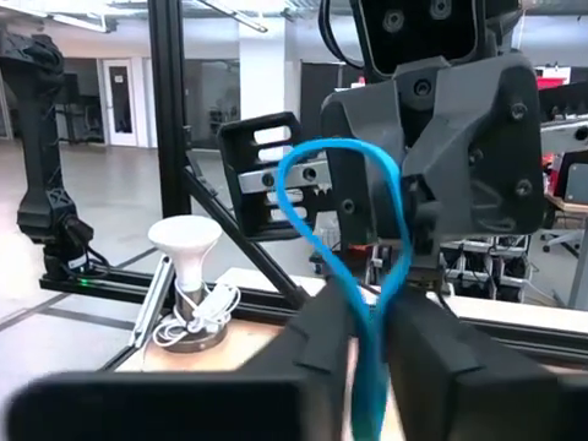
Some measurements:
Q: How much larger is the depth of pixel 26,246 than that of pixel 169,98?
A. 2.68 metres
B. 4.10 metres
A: A
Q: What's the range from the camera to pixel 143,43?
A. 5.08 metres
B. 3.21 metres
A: A
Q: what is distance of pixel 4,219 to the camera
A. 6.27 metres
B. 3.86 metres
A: B
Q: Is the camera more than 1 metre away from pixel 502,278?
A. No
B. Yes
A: B
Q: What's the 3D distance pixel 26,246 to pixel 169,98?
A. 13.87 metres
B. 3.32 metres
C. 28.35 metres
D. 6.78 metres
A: B
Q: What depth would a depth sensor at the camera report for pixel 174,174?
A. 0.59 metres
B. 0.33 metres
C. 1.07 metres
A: A
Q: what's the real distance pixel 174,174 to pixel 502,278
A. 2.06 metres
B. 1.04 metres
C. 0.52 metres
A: A
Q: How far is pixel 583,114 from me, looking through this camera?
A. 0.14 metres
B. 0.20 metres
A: A
